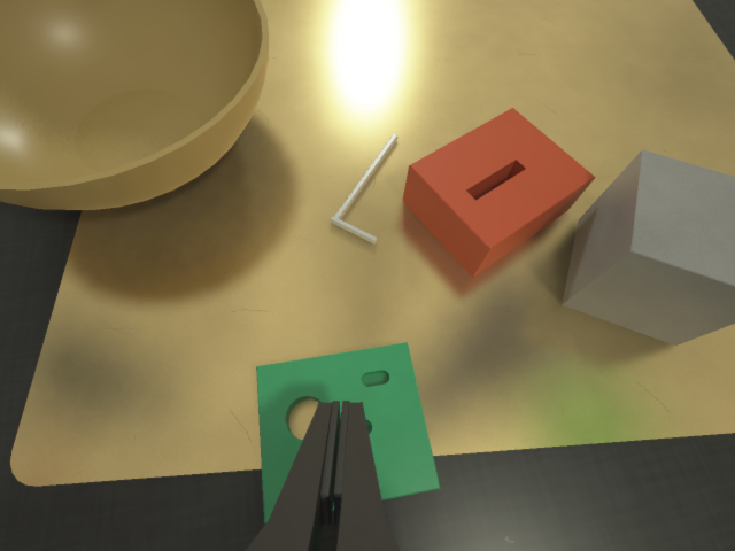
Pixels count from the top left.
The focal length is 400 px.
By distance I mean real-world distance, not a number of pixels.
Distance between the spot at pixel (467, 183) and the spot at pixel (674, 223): 8.2 cm
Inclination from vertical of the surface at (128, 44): 45 deg
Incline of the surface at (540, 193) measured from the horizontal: 0 deg
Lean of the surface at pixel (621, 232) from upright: 0 deg
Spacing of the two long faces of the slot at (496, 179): 0.7 cm
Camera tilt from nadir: 26 deg
